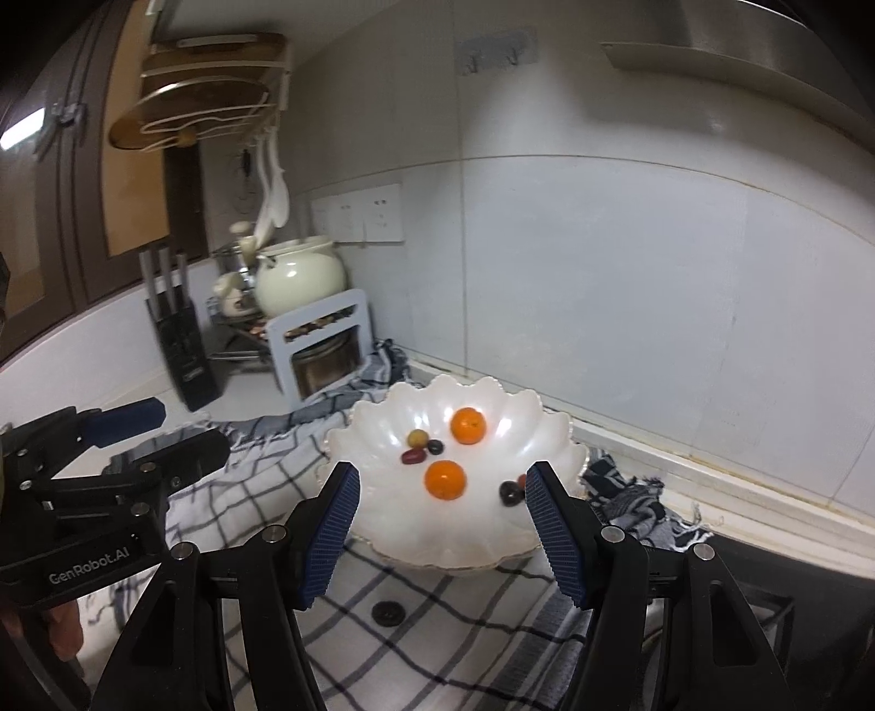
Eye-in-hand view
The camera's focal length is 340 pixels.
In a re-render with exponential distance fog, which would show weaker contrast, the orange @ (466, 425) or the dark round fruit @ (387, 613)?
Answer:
the orange
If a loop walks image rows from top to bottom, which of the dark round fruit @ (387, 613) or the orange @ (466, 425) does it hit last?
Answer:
the dark round fruit
